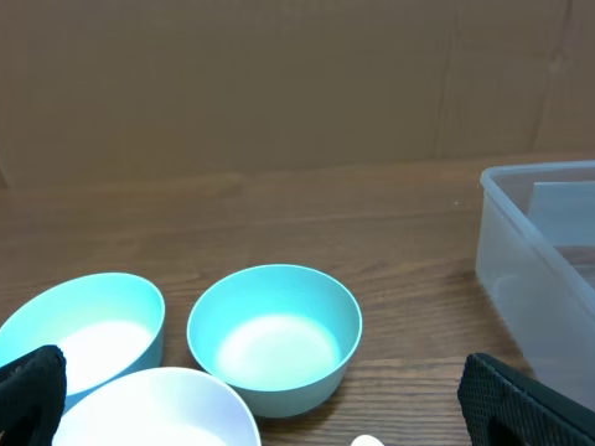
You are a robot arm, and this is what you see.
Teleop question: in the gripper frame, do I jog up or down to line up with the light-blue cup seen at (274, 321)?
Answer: down
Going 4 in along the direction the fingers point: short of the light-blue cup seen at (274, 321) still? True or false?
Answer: true
